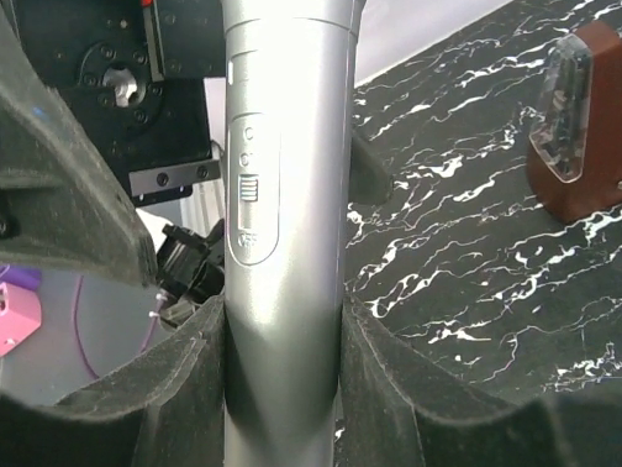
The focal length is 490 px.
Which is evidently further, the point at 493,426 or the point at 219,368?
the point at 219,368

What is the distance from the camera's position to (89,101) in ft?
0.584

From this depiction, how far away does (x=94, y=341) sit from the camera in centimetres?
76.9

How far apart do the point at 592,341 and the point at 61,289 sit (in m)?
0.839

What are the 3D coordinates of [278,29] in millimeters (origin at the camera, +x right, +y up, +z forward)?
(-8, 48, 114)

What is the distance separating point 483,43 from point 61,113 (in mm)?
735

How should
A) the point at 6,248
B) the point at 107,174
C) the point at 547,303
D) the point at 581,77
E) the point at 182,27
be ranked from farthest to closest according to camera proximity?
1. the point at 547,303
2. the point at 581,77
3. the point at 182,27
4. the point at 6,248
5. the point at 107,174

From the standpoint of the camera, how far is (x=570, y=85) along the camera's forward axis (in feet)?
1.426

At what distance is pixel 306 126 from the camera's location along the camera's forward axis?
117 mm

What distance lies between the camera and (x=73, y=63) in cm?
17.5

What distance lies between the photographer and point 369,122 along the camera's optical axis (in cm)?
75.2

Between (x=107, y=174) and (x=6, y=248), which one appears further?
(x=6, y=248)

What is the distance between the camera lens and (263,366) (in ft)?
0.406

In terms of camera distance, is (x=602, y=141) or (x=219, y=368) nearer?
(x=219, y=368)

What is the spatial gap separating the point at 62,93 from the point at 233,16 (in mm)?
87

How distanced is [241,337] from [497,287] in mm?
474

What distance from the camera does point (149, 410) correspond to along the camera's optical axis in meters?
0.059

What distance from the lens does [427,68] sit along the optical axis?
29.86 inches

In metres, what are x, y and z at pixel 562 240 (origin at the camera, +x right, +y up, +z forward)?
(0.274, -0.008, 0.539)

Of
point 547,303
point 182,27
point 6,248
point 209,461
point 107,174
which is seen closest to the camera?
point 209,461

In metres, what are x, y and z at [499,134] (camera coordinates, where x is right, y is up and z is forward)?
(0.245, 0.130, 0.643)

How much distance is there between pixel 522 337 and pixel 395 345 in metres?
0.457

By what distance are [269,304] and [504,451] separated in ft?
0.272
